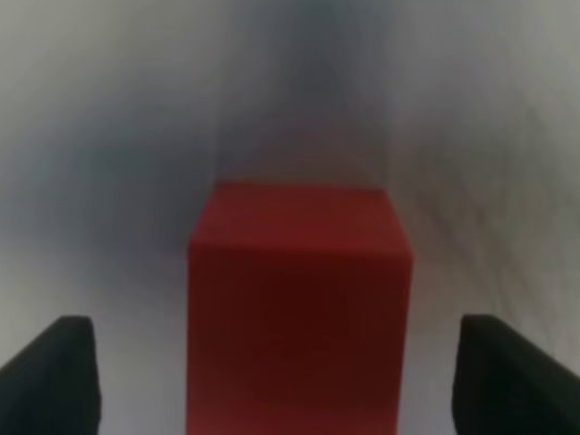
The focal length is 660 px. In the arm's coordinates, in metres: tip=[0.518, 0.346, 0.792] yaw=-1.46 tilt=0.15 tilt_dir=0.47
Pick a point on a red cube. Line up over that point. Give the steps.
Red cube: at (300, 270)
Spot straight below the gripper: (284, 338)
Gap right in the image ≈ 0.003 m
Gap up in the image ≈ 0.014 m
Image right, in the arm's axes = (cos(yaw), sin(yaw)) = (cos(-1.46), sin(-1.46)) = (0.111, -0.994)
Image up, in the arm's axes = (-sin(yaw), cos(yaw)) = (0.994, 0.111)
Move = gap right × image right + gap up × image up = 0.003 × (0.111, -0.994) + 0.014 × (0.994, 0.111) = (0.014, -0.001) m
New position = tip + move = (0.518, 0.346) + (0.014, -0.001) = (0.532, 0.345) m
Length of the move = √(0.014² + (-0.001)²) = 0.014 m
Lined up already (within 0.02 m)? 0.014 < 0.02, so yes
